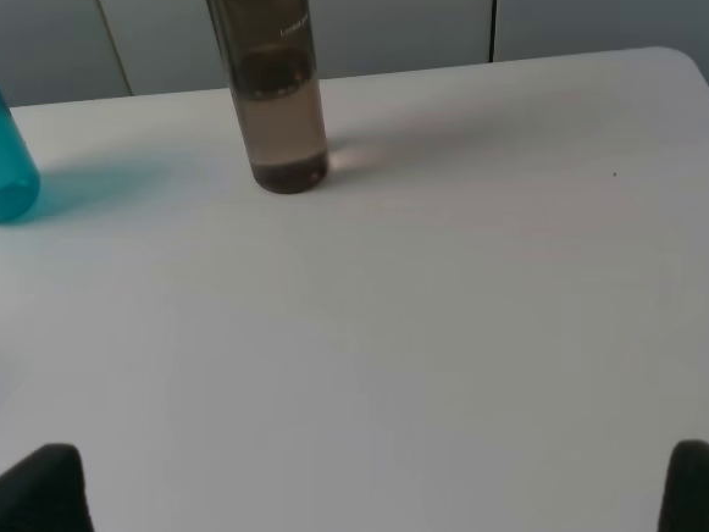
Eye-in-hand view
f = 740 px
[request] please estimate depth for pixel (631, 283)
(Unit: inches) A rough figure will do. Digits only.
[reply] 16
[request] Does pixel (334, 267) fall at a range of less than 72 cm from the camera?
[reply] yes
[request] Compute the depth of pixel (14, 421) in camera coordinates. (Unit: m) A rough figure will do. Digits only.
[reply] 0.39
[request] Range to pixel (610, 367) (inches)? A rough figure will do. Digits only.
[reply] 15
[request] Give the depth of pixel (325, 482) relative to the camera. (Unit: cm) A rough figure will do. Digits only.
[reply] 35
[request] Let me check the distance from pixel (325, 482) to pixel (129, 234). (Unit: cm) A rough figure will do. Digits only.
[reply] 23
